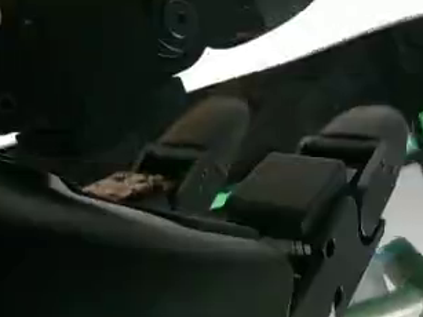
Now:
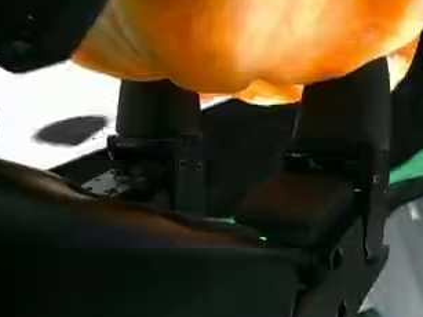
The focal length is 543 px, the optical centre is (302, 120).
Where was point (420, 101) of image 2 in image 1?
[368, 96]
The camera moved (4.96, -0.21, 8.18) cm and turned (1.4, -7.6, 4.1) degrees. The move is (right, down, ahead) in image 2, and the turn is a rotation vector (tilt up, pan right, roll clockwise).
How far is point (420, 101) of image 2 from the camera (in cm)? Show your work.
In image 1: (368, 96)
Lens distortion: small
Without the rotation = (368, 96) rotated by (-1.4, 7.6, -4.1) degrees = (441, 101)
Shift in x = 441 - 420 = 21 px
Pixels from centre = 441 - 302 = 139 px
Depth = (focal length * move right - pixels from centre * move ahead) / shift = (543 * 4.96 - 139 * 8.18) / 21 = (2693.28 - 1137.02) / 21 = 1556.26 / 21 = 74.1 cm
